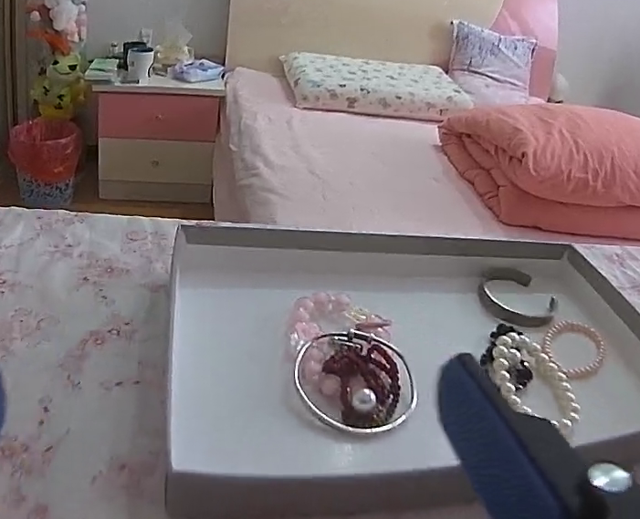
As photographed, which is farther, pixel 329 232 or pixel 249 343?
pixel 329 232

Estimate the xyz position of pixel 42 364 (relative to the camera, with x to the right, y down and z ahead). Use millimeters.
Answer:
(-150, 61, 277)

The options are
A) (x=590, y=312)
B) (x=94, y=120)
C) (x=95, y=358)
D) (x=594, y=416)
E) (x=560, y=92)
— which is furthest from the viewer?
(x=560, y=92)

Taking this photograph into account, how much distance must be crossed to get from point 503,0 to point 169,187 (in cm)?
162.6

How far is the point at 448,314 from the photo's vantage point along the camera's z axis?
389 mm

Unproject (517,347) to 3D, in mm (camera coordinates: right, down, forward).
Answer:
(132, 60, 355)

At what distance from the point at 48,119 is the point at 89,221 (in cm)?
173.6

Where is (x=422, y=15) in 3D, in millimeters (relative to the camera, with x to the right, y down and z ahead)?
(450, -985, 2128)

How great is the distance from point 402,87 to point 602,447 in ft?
5.839

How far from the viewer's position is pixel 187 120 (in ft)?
6.178

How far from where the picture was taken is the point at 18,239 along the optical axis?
1.239 feet

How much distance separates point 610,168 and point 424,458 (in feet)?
3.947

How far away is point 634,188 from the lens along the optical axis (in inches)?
48.85

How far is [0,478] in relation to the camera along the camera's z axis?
0.685 feet

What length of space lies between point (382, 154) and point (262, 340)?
1.281m

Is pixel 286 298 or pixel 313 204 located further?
pixel 313 204

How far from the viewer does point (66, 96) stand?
6.067ft

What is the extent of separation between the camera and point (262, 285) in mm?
379

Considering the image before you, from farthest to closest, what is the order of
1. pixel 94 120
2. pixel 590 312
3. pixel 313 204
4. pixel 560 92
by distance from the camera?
pixel 560 92 → pixel 94 120 → pixel 313 204 → pixel 590 312

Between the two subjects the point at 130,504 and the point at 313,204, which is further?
the point at 313,204

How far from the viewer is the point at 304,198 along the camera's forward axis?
124.2 centimetres

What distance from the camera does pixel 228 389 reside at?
292 millimetres

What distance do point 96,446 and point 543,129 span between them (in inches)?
51.05
